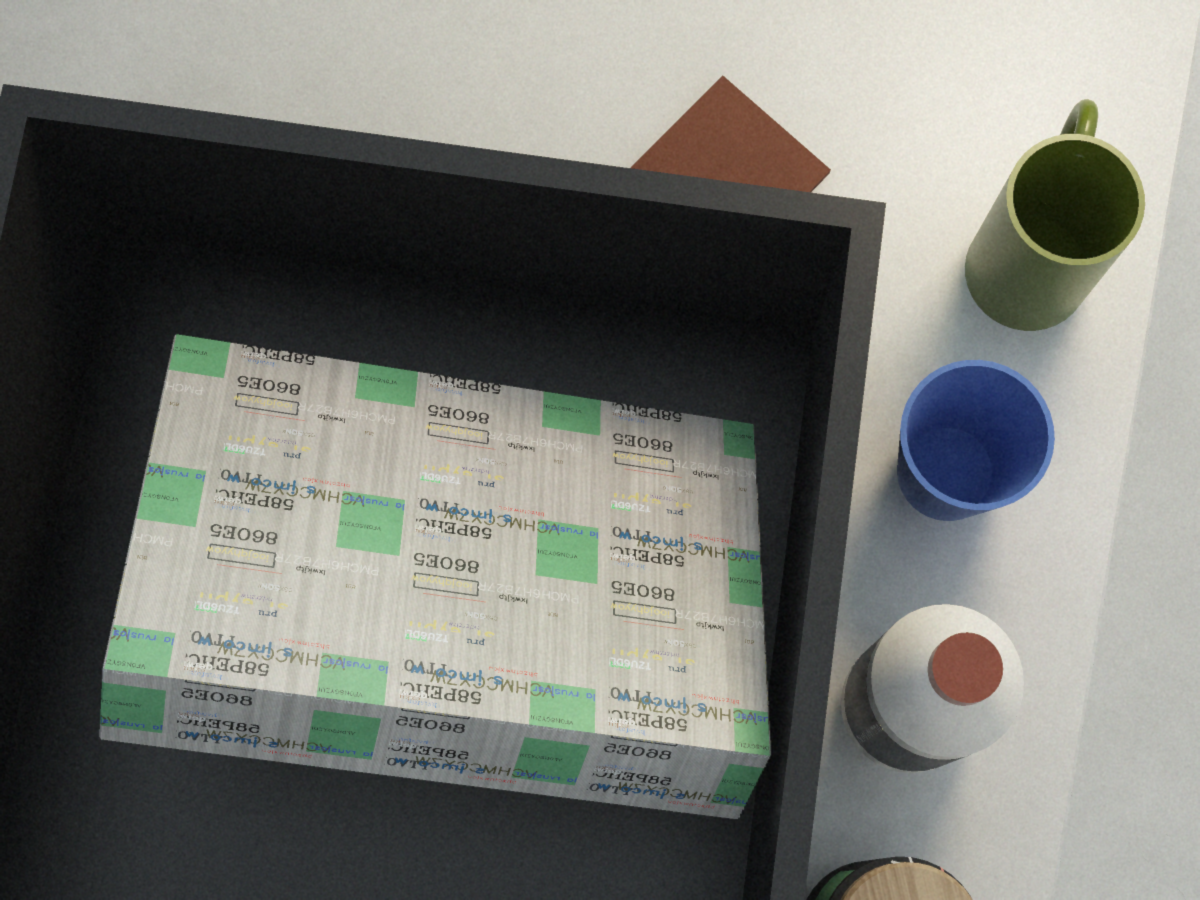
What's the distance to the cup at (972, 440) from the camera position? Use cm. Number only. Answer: 104.1
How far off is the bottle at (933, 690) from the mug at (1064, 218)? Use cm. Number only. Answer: 30.9
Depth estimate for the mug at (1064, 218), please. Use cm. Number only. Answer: 105.6
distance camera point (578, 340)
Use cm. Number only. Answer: 105.4
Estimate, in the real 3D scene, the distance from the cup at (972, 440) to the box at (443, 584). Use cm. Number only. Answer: 30.8
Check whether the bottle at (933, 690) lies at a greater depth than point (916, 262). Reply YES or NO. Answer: NO
